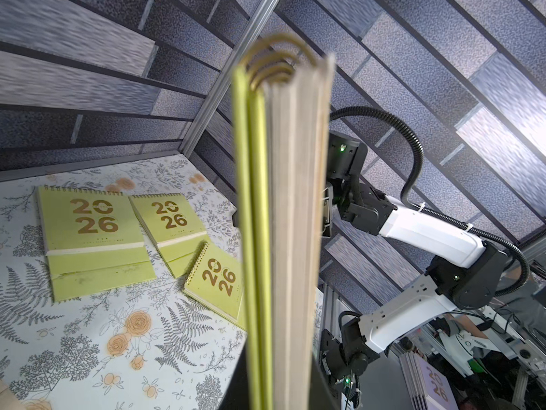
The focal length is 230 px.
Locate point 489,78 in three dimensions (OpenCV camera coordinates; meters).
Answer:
(0.569, -0.311, 0.600)

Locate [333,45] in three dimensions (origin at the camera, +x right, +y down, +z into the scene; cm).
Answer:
(18.0, -44.6, 68.4)

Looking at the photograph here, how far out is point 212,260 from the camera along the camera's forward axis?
22.45 inches

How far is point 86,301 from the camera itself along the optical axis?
361 mm

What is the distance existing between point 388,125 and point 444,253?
42.1 cm

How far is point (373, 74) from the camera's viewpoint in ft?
2.21

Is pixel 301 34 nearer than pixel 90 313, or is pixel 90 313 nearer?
pixel 90 313

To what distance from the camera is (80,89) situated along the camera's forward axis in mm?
449

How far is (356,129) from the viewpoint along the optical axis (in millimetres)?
723

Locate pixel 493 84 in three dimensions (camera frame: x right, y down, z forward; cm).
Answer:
(58.0, -29.7, 60.1)

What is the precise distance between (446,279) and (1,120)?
32.95 inches

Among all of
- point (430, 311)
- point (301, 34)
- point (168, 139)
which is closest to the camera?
point (430, 311)

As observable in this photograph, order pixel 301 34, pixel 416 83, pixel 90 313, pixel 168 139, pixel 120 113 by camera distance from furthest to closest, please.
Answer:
pixel 168 139
pixel 301 34
pixel 416 83
pixel 120 113
pixel 90 313

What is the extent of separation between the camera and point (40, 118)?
426mm

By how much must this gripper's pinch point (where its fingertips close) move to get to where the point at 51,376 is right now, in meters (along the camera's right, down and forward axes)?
(-0.277, 0.150, 0.192)

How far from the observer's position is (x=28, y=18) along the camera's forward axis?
327 millimetres

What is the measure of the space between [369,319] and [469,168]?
503 millimetres

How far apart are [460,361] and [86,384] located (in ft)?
5.06

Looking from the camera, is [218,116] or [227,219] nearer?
[227,219]

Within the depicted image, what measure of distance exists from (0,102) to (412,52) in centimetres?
89.6

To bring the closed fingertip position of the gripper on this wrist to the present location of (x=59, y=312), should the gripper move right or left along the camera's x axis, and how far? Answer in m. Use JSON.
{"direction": "left", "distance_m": 0.309}

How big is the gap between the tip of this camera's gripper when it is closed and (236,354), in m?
0.44

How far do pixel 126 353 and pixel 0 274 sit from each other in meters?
0.20

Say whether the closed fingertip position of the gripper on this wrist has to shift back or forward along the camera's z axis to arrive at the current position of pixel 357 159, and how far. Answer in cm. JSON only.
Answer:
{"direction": "forward", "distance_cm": 25.8}

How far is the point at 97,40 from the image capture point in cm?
41.8

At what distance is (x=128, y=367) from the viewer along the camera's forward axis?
342 millimetres

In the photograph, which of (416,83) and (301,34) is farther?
(301,34)
